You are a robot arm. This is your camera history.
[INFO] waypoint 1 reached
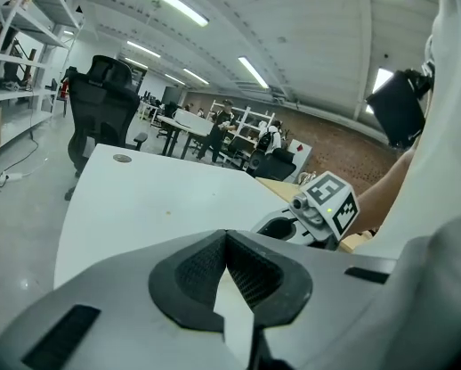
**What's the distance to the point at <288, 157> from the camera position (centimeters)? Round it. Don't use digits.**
one hundred seventy-one centimetres

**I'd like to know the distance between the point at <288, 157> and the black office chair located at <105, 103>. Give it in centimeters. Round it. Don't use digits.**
one hundred ninety-two centimetres

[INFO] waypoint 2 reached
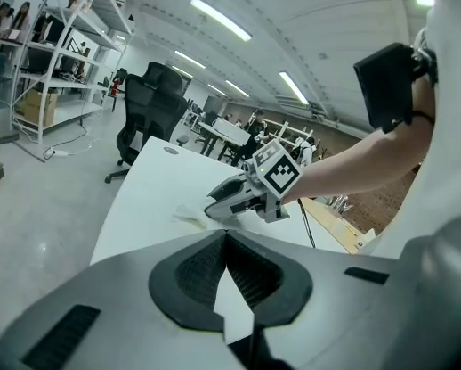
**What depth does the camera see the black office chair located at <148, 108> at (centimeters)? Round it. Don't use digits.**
seventy-two centimetres

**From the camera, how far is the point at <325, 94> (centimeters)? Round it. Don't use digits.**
two hundred fifty centimetres

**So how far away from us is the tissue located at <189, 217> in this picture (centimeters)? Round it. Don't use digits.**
twenty-four centimetres

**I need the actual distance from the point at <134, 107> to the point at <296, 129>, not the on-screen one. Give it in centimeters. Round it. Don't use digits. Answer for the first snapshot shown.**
four hundred eleven centimetres

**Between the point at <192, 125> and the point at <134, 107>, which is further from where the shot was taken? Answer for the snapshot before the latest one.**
the point at <192, 125>

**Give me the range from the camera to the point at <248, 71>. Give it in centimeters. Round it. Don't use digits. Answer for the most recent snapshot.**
three hundred twenty-five centimetres

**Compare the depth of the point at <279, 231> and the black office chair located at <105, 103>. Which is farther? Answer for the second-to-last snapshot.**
the black office chair located at <105, 103>

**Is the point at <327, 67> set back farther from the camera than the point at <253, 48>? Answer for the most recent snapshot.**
no

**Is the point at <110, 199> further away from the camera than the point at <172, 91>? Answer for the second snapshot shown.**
yes

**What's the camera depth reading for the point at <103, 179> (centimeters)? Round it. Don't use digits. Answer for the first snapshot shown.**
twenty-two centimetres

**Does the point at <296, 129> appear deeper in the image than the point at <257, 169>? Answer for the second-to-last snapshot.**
yes

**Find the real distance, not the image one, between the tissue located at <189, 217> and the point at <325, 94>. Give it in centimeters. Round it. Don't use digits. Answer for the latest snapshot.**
four hundred two centimetres

